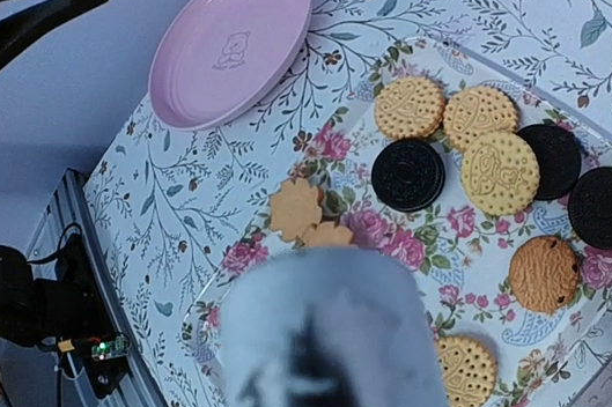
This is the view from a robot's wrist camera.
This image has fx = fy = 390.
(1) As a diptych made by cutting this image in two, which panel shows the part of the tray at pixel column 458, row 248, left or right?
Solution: right
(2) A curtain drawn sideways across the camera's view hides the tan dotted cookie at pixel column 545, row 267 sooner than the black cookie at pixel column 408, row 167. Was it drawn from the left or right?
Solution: right
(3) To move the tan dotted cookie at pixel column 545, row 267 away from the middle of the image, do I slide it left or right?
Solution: right
